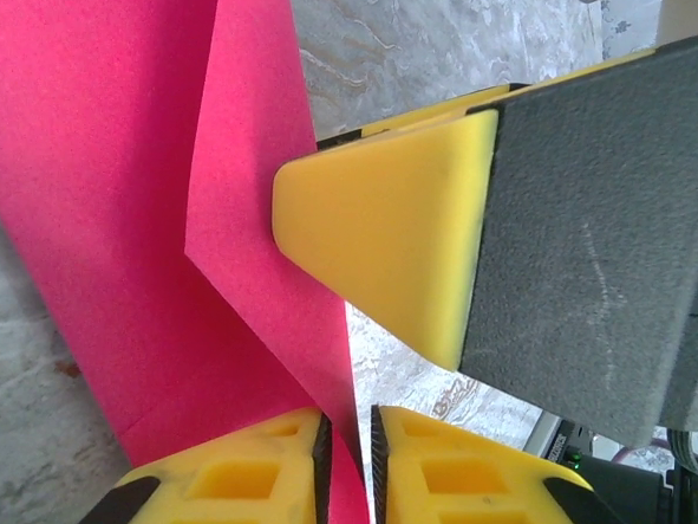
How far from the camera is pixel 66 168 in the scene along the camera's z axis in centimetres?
7.5

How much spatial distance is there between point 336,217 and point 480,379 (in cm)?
3.2

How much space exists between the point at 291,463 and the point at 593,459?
337 mm

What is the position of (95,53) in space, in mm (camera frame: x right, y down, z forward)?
(-43, -36, 78)

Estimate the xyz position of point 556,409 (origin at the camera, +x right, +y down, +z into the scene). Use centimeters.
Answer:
(2.9, 2.1, 6.5)

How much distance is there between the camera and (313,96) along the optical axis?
5.06 inches

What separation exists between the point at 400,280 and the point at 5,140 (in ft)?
0.207

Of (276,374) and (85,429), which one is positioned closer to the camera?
(85,429)

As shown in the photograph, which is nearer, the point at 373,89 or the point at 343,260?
the point at 343,260

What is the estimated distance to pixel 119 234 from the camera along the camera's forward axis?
0.270ft

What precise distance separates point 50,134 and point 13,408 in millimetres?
45

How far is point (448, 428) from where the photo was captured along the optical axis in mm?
78

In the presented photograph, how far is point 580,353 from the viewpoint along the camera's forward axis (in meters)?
0.063

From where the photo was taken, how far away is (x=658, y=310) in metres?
0.061

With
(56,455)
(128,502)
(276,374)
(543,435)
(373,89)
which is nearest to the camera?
(128,502)

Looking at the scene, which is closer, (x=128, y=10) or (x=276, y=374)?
(x=128, y=10)

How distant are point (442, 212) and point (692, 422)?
59 millimetres

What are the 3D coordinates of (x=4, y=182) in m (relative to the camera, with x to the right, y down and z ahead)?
(-0.052, -0.012, 0.069)

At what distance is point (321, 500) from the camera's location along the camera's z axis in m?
0.073

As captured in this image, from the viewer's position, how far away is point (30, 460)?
0.076 meters

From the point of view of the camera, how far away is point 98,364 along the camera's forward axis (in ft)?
0.268

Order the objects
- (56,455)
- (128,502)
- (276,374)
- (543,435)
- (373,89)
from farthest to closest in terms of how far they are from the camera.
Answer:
(543,435) → (373,89) → (276,374) → (56,455) → (128,502)

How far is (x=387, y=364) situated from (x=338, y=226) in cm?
10.1
